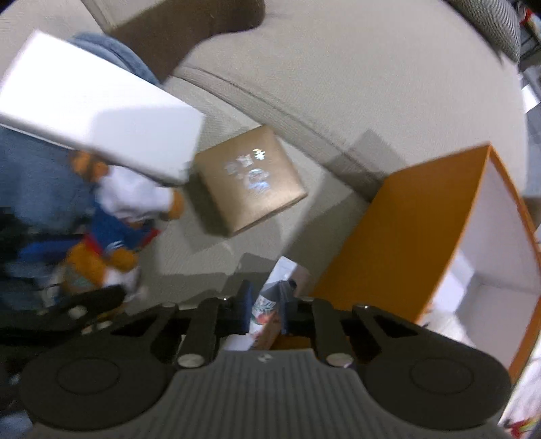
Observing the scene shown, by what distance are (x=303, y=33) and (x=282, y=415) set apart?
315mm

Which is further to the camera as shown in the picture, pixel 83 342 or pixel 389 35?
pixel 389 35

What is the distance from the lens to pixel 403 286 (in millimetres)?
113

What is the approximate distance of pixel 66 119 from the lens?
0.104 metres

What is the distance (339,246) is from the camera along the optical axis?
0.217m

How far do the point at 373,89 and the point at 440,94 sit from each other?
0.373ft

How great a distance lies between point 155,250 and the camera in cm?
19.7

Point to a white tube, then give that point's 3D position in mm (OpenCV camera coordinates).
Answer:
(270, 297), at (4, 57, 202)

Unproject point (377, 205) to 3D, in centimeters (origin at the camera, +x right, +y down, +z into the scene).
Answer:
(9.7, -1.9, 20.5)

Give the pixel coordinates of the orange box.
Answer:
[399,236]

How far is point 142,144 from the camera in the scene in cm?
15.1

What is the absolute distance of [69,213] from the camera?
0.477 ft

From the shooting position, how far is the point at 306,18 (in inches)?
8.81

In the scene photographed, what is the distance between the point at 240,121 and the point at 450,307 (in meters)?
0.300

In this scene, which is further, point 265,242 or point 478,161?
point 265,242

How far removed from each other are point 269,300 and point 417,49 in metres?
0.370

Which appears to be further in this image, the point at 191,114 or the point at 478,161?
the point at 191,114

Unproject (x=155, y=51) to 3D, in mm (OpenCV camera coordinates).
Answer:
(-103, -165, 178)

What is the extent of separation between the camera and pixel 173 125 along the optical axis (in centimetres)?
17.1
